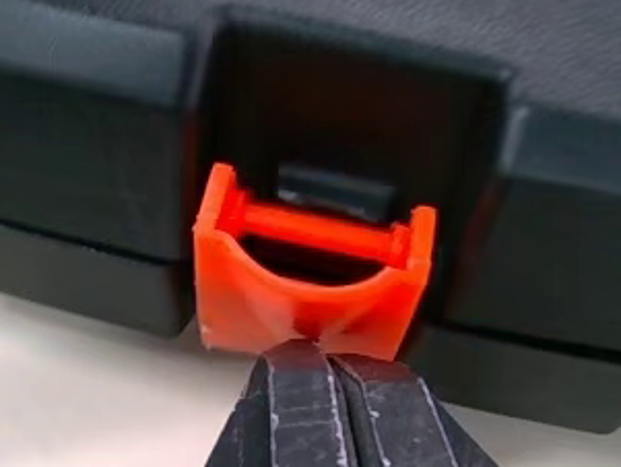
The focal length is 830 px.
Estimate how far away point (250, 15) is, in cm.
8.4
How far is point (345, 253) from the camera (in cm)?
8.7
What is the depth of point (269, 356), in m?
0.084
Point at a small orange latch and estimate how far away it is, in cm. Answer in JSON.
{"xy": [252, 308], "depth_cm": 9.1}
